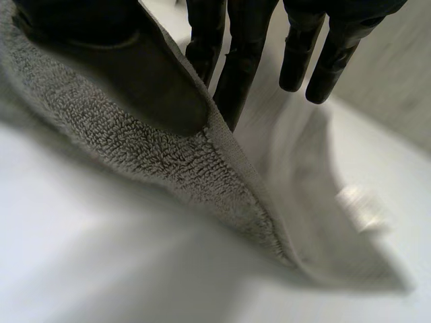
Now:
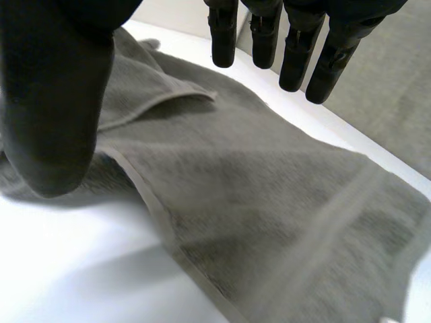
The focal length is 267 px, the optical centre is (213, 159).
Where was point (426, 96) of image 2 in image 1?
[365, 38]
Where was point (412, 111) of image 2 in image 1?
[354, 55]
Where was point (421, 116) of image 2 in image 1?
[362, 59]
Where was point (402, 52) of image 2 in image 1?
out of view
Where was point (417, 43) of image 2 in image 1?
out of view
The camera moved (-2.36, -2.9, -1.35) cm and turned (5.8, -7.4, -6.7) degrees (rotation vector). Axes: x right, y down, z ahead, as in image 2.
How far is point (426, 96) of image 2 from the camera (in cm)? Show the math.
Match in image 1: (365, 38)
Lens distortion: small
Corrected for the turn = (365, 38) rotated by (-5.8, 7.4, 6.7) degrees = (420, 81)
Shift in y = 81 - 96 = -15 px
Pixels from centre = 81 - 159 = -78 px
Depth = (focal length * move down - pixels from centre * move ahead) / shift = (267 * (-2.9) - (-78) * (-1.35)) / (-15) = (-774.3 - 105.3) / (-15) = -879.6 / (-15) = 58.6 cm
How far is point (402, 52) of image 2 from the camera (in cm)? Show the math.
Match in image 1: out of view, so can't triangulate
Depth ~ 60.9 cm
